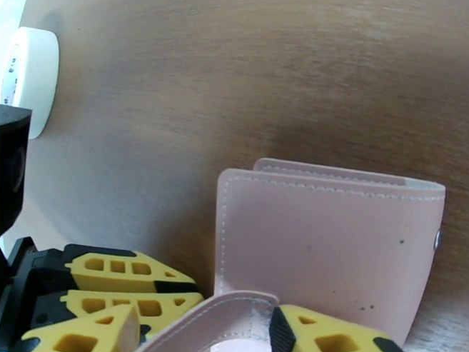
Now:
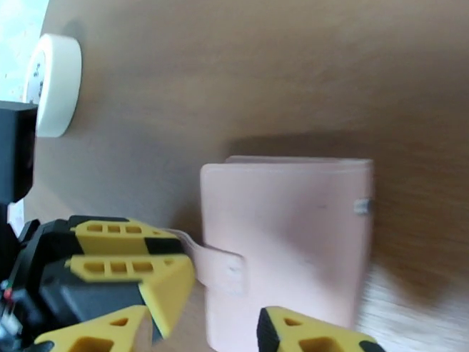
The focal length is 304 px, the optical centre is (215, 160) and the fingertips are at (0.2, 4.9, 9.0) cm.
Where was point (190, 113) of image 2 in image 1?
[182, 117]
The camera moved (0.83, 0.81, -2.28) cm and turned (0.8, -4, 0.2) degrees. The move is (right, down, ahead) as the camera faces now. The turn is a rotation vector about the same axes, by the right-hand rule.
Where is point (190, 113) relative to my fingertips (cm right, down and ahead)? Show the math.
In image 1: (182, 117)
Lens distortion: small
Corrected for the turn = (182, 117) rotated by (-0.8, 4, -0.2) degrees = (203, 122)
Disparity in x = 203 - 190 = 13 px
Pixels from centre = 203 - 215 = -12 px
Depth = (focal length × move right - pixels from centre × move ahead) / disparity = (304 × 0.83 - (-12) × (-2.28)) / 13 = (252.32 - 27.36) / 13 = 224.96 / 13 = 17.3 cm
Right of the camera = (x - centre x) × depth / focal length = (190 - 215) × 17.3 / 304 = -1.4 cm
Down from the camera = (y - centre y) × depth / focal length = (113 - 160) × 17.3 / 304 = -2.7 cm
Offset = (right, down, depth) - fingertips = (-1.4, -2.7, 17.3) - (0.2, 4.9, 9.0) = (-1.6, -7.6, 8.3) cm
Between the fingers? no
